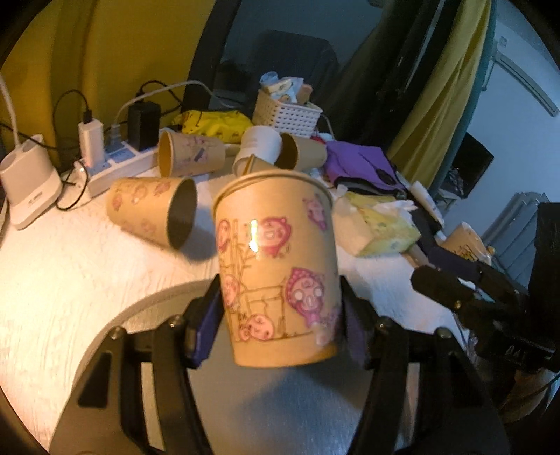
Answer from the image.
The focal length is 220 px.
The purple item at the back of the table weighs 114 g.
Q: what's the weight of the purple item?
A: 114 g
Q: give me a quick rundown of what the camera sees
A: A cup with a pink pattern is upright in front of the gripper, over a table with a pale, shiny covering. More cups lie on their sides behind it, along with plugged-in chargers, a small white basket and some colored packets or cloths. There are yellow curtains and a window in the background.
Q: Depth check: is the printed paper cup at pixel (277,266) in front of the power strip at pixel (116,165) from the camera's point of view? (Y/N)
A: Y
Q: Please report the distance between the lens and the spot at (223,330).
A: 16.6 cm
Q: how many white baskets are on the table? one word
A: One
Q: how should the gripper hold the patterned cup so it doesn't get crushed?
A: Lightly, around the sides
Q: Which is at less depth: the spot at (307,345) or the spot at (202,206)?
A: The spot at (307,345)
